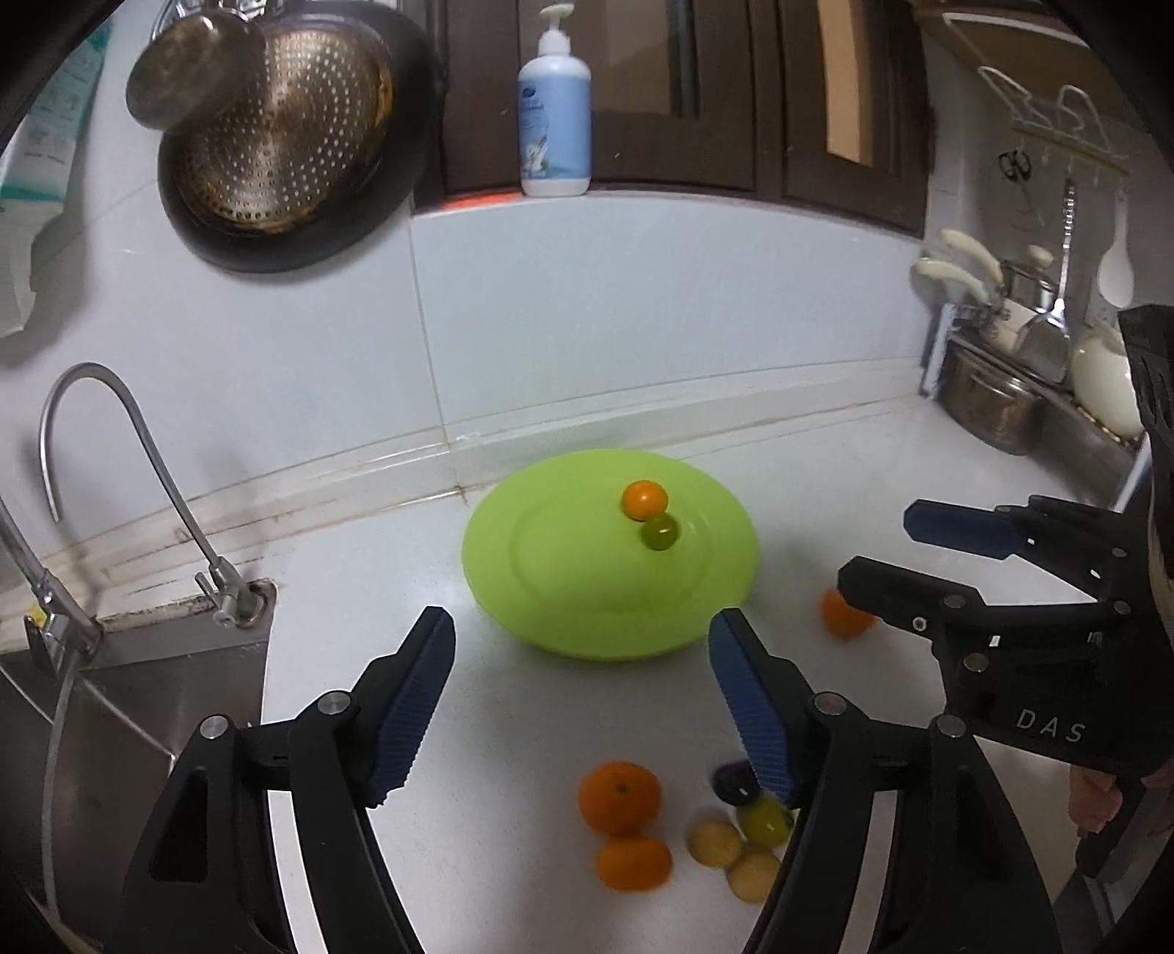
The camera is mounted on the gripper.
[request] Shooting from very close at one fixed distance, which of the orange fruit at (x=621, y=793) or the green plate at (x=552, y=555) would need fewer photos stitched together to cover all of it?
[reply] the orange fruit
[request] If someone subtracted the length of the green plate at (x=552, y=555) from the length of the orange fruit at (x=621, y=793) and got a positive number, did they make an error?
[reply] yes
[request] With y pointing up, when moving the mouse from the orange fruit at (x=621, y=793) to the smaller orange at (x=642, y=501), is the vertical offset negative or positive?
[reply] positive
